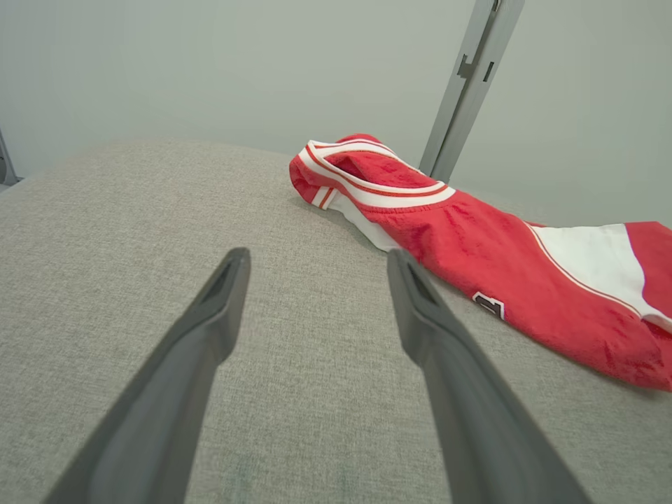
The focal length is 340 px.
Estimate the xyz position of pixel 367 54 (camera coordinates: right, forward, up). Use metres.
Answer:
(0.058, 0.617, 0.365)

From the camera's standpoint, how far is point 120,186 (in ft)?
1.01

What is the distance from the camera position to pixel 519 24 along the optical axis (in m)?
0.59

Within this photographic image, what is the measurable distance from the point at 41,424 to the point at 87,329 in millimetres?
54

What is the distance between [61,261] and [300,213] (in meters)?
0.19

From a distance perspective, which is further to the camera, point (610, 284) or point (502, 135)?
point (502, 135)

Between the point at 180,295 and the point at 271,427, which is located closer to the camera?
the point at 271,427

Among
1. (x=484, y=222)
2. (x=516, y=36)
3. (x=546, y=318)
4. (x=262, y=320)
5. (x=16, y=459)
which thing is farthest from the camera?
(x=516, y=36)

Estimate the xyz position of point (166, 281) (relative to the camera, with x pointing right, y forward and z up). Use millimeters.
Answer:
(-116, 225, -20)

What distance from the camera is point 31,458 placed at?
5.43 inches

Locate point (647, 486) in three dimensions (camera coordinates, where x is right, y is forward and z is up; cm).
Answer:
(16.9, 18.8, -12.8)

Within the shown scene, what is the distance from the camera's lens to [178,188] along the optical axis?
0.32 metres

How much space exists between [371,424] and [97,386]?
0.14 metres

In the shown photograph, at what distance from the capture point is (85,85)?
0.63m

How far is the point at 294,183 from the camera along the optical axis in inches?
12.71

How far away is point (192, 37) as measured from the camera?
588 mm

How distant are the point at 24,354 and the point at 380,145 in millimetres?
287

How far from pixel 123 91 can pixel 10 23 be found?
235mm

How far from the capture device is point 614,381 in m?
0.23

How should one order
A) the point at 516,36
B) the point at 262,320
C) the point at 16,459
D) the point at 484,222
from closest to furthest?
1. the point at 16,459
2. the point at 262,320
3. the point at 484,222
4. the point at 516,36

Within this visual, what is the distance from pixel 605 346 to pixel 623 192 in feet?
2.46

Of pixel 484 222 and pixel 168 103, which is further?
pixel 168 103

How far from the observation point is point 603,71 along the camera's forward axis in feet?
2.09
